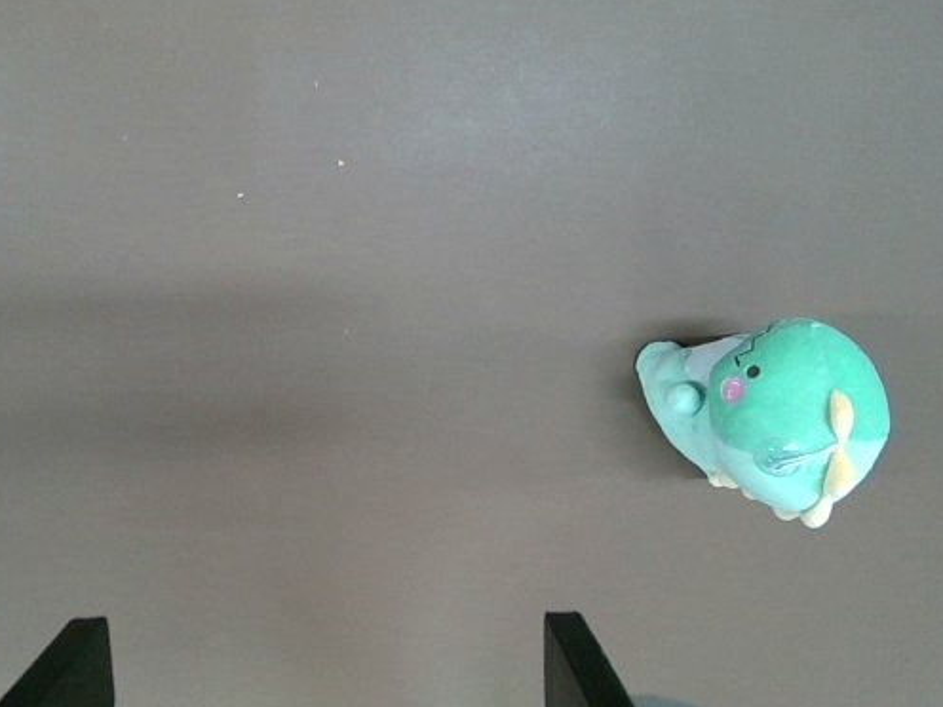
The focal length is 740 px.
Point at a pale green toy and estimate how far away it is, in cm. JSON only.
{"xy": [776, 409], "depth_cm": 44.6}
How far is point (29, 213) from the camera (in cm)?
58.1
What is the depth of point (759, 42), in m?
0.552
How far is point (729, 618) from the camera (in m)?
0.669
